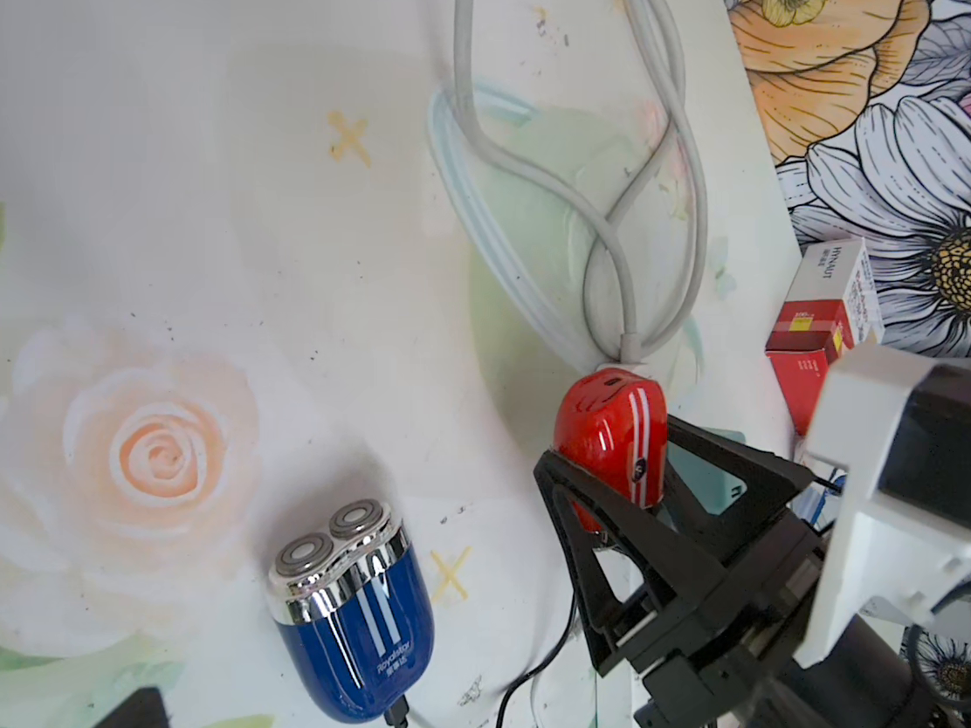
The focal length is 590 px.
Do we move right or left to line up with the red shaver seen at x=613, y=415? It's right for the red shaver seen at x=613, y=415.
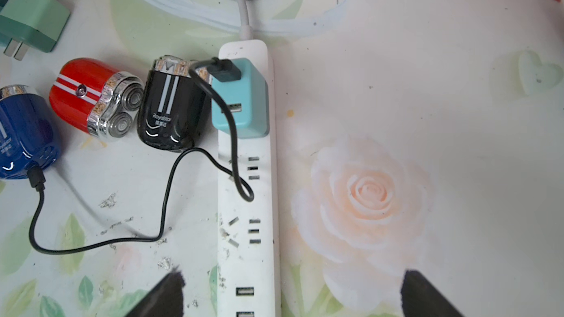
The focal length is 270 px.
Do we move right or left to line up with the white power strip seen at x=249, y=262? It's left for the white power strip seen at x=249, y=262.
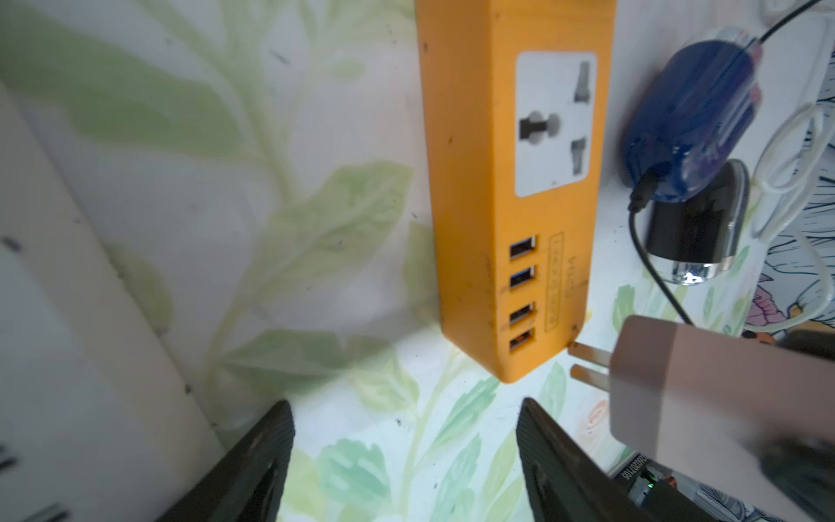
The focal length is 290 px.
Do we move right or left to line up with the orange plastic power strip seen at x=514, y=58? It's right for the orange plastic power strip seen at x=514, y=58.
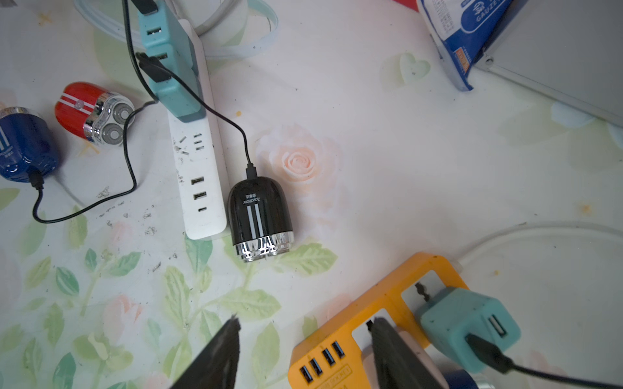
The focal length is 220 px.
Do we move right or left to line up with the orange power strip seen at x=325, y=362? It's right for the orange power strip seen at x=325, y=362.
